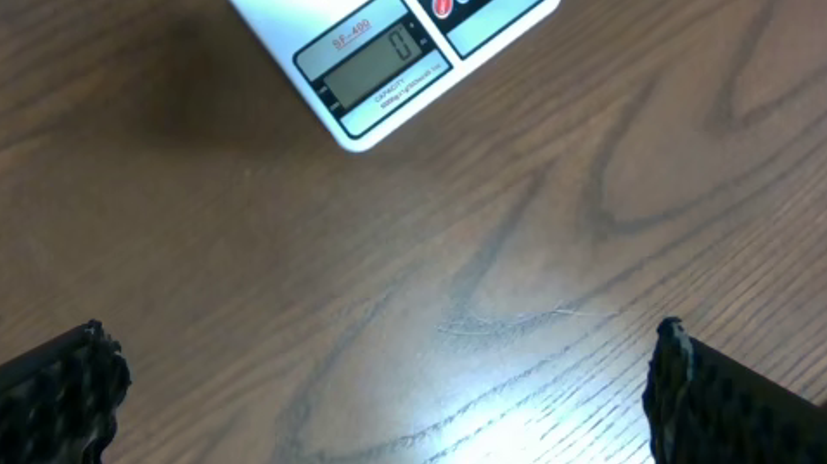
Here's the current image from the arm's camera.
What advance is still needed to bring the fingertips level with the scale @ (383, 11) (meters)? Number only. 0.233
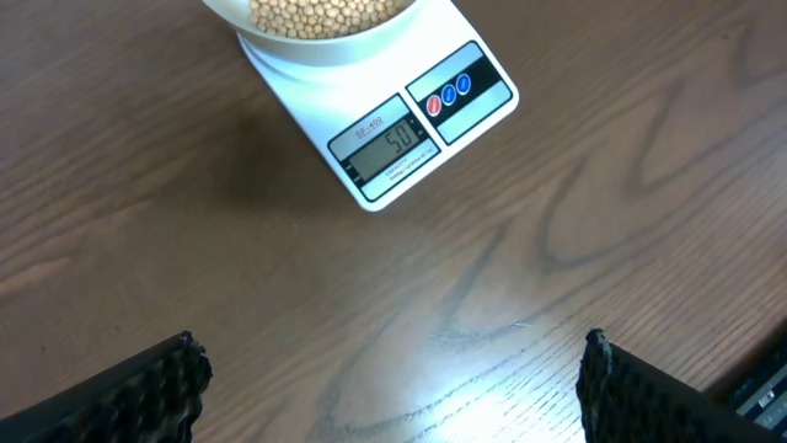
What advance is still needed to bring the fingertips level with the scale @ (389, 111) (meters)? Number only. 0.233
